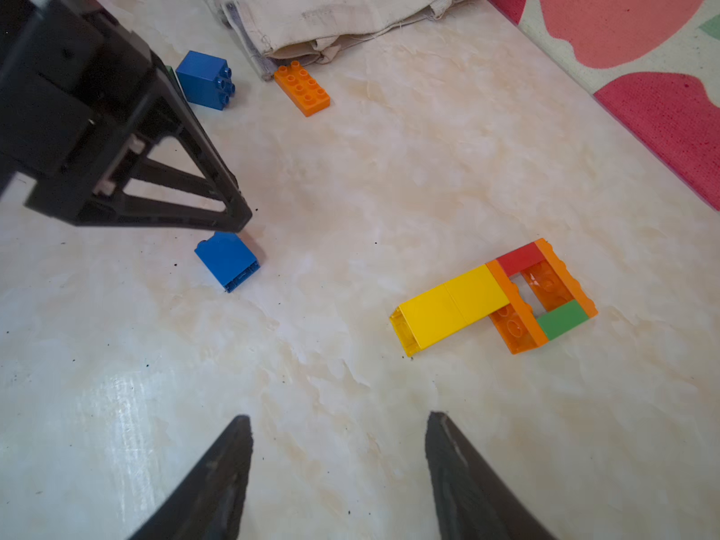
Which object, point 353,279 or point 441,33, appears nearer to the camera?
point 353,279

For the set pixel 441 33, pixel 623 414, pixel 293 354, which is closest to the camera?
pixel 293 354

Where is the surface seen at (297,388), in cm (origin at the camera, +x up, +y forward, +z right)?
(-7.8, 21.4, -4.5)

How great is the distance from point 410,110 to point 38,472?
0.414m

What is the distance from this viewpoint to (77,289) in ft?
0.704

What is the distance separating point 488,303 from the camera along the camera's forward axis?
8.98 inches

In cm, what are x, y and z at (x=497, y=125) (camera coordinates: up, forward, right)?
(15.2, 35.1, 15.3)

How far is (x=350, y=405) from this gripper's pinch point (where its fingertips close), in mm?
127

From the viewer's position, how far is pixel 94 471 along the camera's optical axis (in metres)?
0.177

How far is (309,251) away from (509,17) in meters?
0.474

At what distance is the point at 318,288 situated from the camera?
9.63 inches

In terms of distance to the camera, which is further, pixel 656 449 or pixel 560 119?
pixel 560 119

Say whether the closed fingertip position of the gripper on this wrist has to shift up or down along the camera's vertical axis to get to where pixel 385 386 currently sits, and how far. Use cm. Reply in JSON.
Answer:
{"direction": "down", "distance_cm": 3.1}

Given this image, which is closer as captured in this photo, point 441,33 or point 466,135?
point 466,135

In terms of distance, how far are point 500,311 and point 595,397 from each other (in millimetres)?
93

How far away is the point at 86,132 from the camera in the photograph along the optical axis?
102mm

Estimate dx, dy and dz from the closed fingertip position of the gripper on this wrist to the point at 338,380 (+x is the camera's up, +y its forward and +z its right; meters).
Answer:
(-0.027, 0.125, -0.010)

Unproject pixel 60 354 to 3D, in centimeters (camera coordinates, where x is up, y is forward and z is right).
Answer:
(-5.5, 19.7, -21.1)

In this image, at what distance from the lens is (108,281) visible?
22.0 cm

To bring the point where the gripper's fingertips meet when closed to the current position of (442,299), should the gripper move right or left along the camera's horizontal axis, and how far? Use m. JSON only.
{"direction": "right", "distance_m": 0.065}

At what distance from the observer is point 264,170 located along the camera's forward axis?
281 mm

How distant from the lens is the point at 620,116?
40.0 centimetres

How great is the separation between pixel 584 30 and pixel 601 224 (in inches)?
9.95

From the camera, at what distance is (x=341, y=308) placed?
0.793ft

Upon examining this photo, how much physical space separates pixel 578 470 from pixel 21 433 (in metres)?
0.369

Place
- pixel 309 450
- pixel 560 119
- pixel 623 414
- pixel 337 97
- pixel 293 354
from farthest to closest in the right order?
pixel 560 119
pixel 337 97
pixel 623 414
pixel 293 354
pixel 309 450

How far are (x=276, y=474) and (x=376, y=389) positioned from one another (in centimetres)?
8.3
